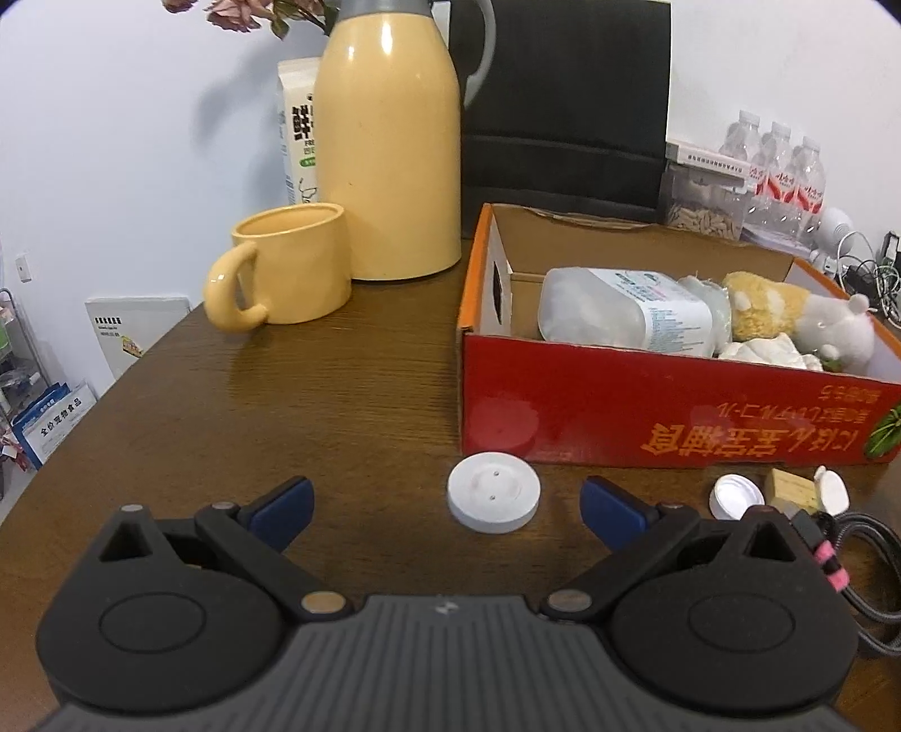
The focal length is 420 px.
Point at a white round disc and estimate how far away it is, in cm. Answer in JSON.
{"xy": [494, 499], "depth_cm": 17.1}
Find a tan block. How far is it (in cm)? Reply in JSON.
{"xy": [792, 490], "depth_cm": 15.7}
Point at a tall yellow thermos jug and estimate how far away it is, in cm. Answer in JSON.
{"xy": [389, 141], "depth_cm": 30.6}
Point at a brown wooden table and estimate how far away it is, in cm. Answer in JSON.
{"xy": [349, 406], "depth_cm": 23.6}
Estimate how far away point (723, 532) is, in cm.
7.9
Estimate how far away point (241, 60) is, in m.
0.467
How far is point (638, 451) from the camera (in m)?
0.184
